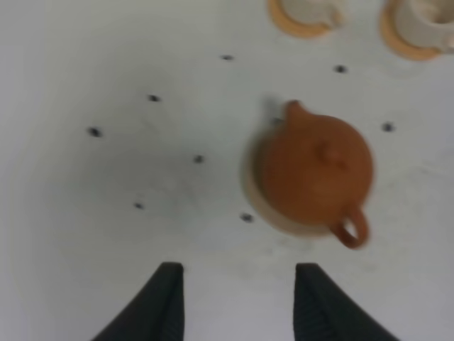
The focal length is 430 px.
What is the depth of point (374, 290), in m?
0.346
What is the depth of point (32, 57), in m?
0.429
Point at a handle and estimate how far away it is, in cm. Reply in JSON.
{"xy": [352, 231], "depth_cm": 35.5}
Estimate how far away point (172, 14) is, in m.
0.436
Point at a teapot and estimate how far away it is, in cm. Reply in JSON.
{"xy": [316, 170], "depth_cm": 32.1}
